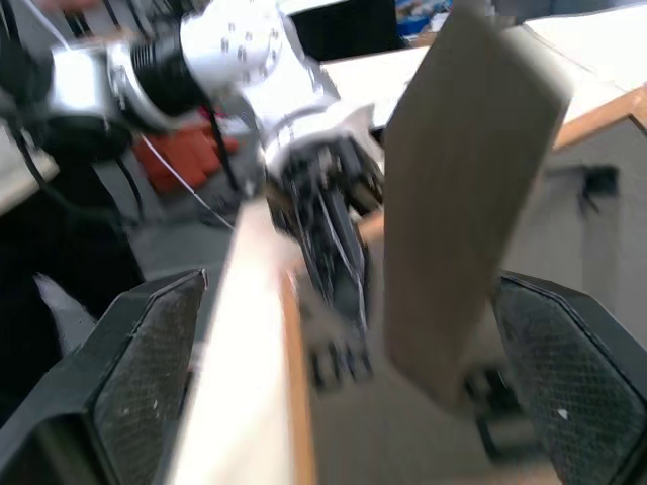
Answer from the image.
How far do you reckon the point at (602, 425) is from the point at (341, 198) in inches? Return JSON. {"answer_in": 5.8}
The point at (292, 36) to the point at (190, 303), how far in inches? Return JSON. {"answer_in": 9.0}
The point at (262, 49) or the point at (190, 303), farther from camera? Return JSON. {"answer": "point at (262, 49)"}
